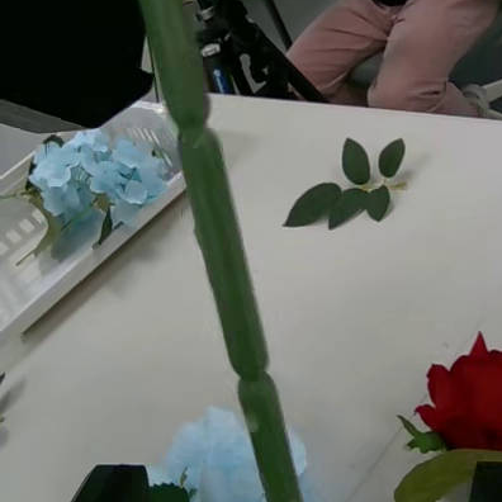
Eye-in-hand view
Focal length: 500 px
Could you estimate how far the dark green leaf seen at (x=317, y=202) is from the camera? 54.9 cm
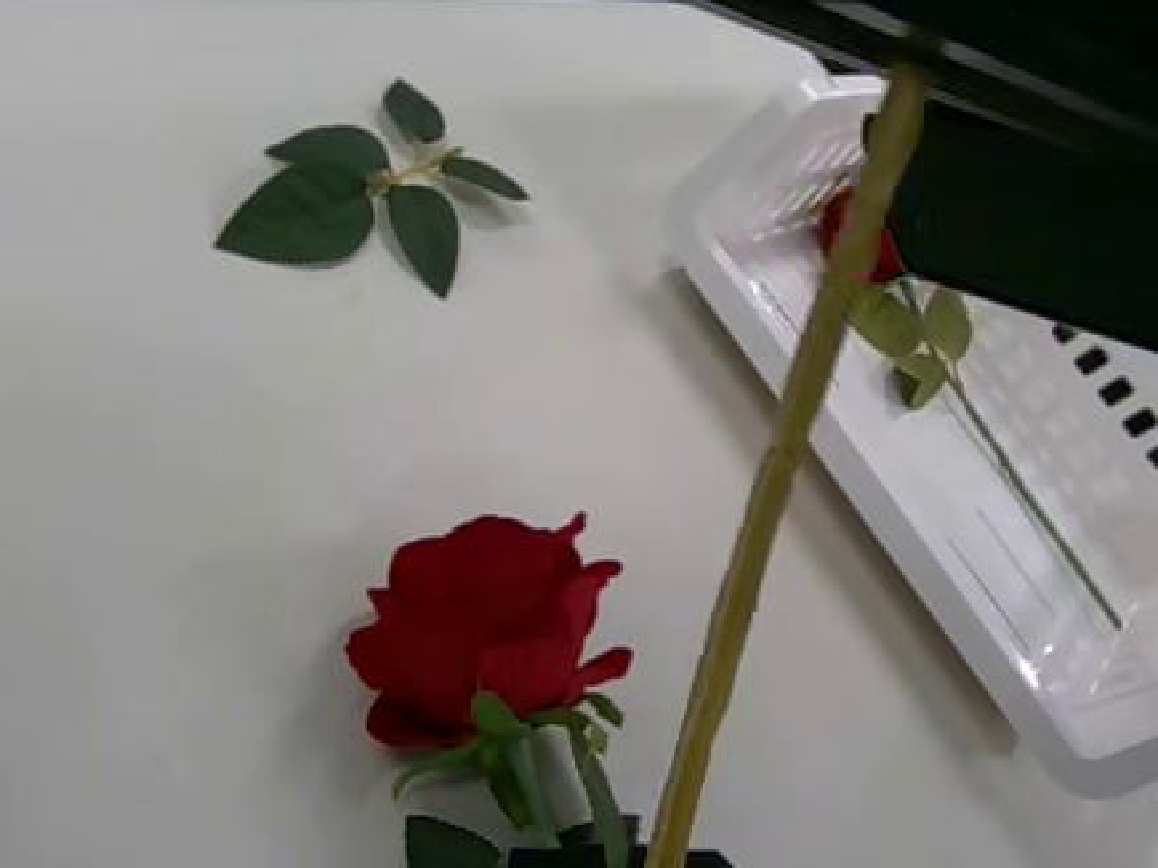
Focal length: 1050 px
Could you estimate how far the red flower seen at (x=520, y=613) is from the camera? 31.3 cm
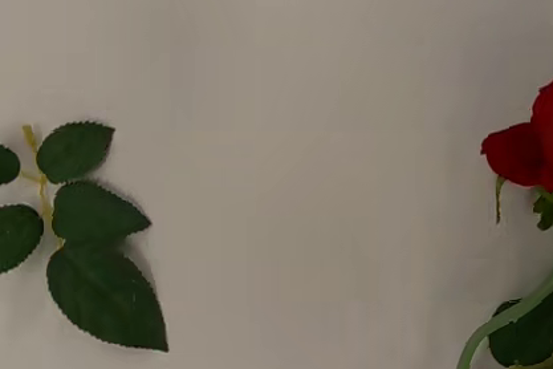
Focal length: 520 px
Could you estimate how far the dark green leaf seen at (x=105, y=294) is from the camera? 26.2 cm
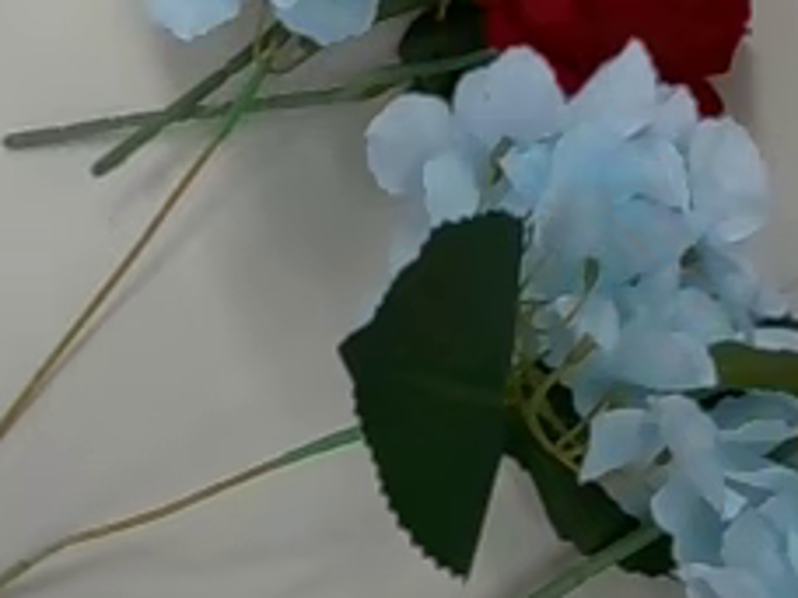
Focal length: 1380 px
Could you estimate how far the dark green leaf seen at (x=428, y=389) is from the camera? 31.0 cm
